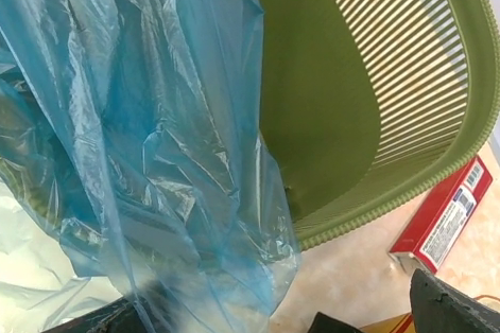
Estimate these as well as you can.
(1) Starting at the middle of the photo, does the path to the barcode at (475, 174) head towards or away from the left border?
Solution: Away from.
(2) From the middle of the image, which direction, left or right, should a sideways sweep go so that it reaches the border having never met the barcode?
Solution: Left.
